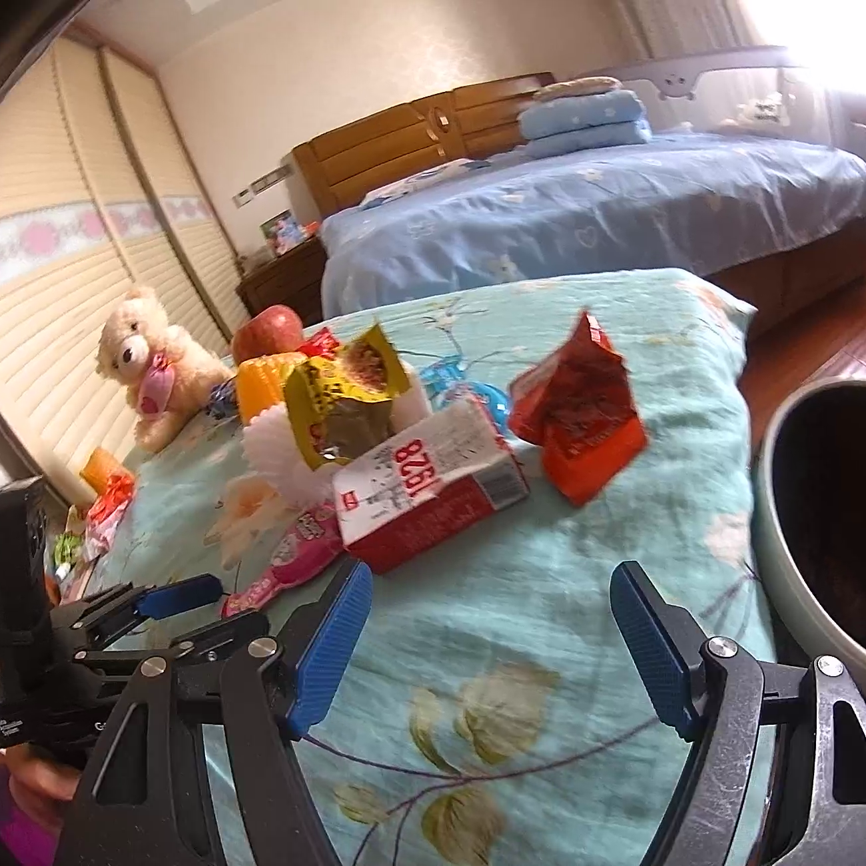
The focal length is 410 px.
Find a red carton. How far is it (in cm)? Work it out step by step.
Location: (447, 470)
Opposite edges: (341, 529), (504, 441)
Size in pixels = sqrt((504 - 341)**2 + (529 - 441)**2) = 185 px
True size ~ 8.1 cm
Depth = focal length * true size / size in pixels = 410 * 8.1 / 185 = 18.0 cm
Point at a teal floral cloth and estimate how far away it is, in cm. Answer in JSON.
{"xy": [487, 726], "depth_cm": 12.0}
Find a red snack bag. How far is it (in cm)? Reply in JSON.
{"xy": [573, 404], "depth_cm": 18.7}
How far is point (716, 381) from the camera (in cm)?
20.6
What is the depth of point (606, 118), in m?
1.15
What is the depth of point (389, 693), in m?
0.14
